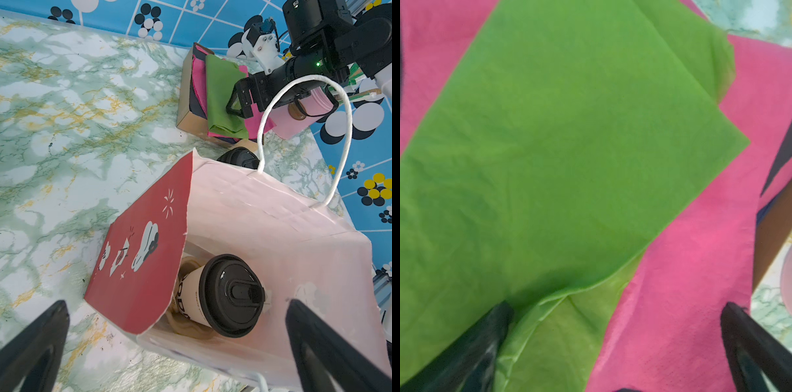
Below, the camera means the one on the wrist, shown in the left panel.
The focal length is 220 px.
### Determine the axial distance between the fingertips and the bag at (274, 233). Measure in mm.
152 millimeters.

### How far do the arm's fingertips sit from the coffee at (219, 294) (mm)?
185 millimeters.

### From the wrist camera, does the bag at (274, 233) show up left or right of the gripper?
Right.

